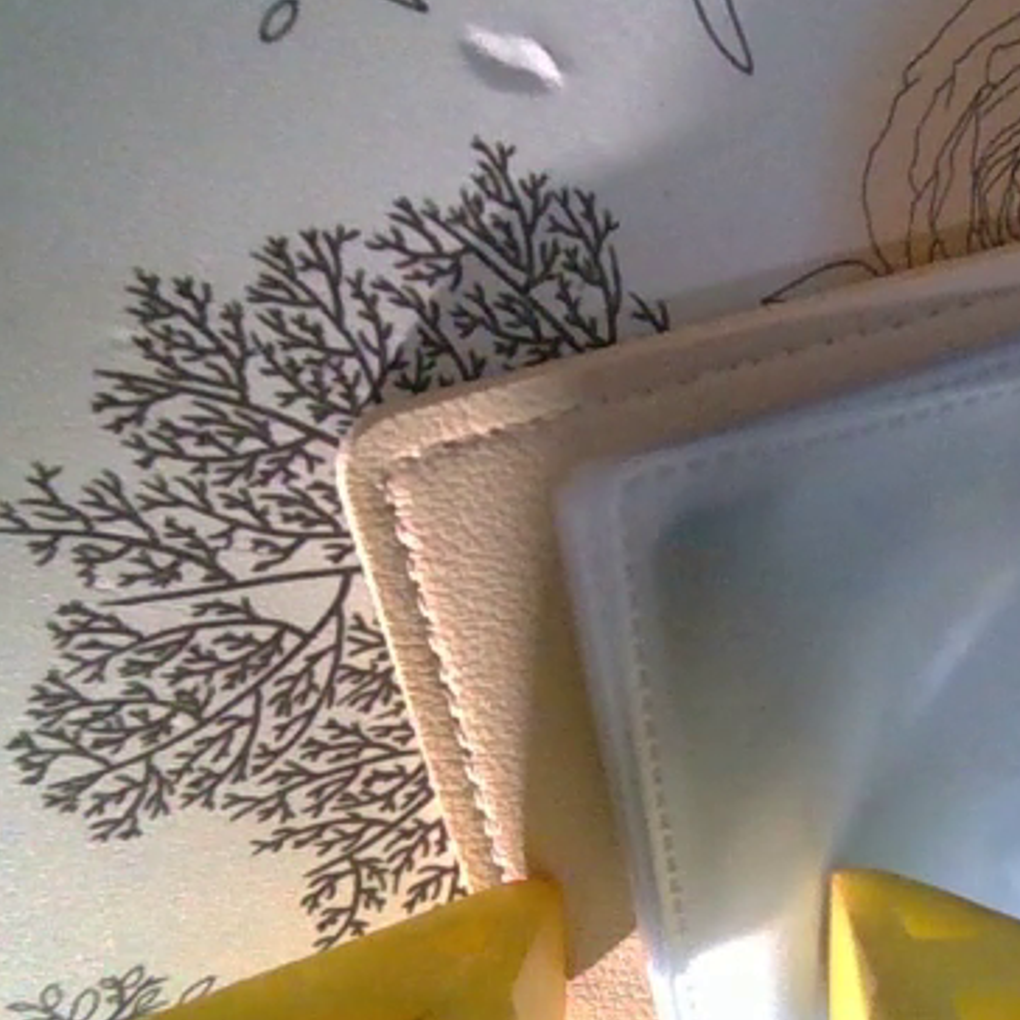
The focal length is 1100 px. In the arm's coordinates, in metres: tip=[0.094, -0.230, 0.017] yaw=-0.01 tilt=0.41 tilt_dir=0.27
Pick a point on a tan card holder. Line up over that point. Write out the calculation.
Tan card holder: pixel (455, 472)
Where the gripper would land: (694, 928)
Error right in the picture ≈ -0.015 m
Error up in the picture ≈ 0.042 m
Picture right, in the arm's axes = (cos(yaw), sin(yaw)) = (cos(-0.01), sin(-0.01)) = (1.000, -0.010)
Picture up, in the arm's axes = (-sin(yaw), cos(yaw)) = (0.010, 1.000)
Move = error right × picture right + error up × picture up = -0.015 × (1.000, -0.010) + 0.042 × (0.010, 1.000) = (-0.015, 0.042) m
New position = tip + move = (0.094, -0.230) + (-0.015, 0.042) = (0.079, -0.188) m
Distance to move = √((-0.015)² + 0.042²) = 0.045 m
Lined up before the move (within 0.02 m)? 0.045 ≥ 0.02, so no
